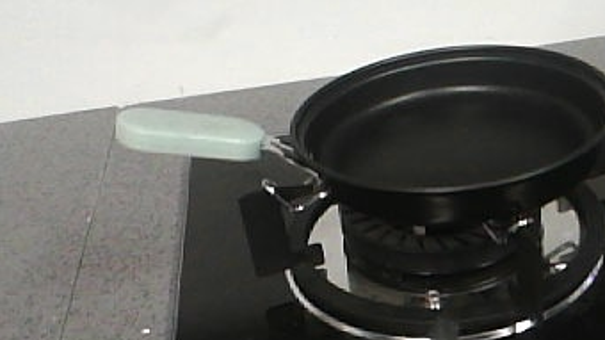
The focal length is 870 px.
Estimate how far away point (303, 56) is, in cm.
70.2
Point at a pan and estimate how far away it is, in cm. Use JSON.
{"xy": [447, 137], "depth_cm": 47.4}
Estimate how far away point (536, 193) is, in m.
0.387
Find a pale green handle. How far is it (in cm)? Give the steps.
Pixel: (146, 129)
Edges: (115, 126), (262, 141)
Apparent size = √((262 - 115)² + (141 - 126)²) = 148 px
True size ≈ 6.3 cm
Depth = focal length · true size / apparent size = 870 · 6.3 / 148 = 37.0 cm
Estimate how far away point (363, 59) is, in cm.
71.4
